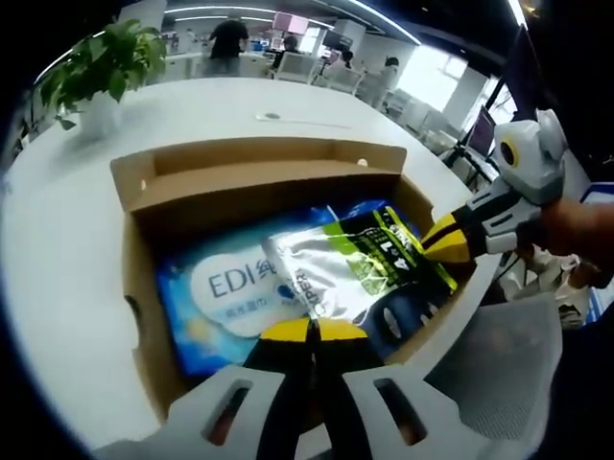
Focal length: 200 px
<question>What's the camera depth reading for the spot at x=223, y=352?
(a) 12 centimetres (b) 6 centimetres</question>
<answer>a</answer>
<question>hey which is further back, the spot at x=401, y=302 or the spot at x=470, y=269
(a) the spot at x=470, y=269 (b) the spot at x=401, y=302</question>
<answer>a</answer>
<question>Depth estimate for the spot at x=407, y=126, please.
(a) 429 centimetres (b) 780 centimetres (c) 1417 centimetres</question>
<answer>a</answer>
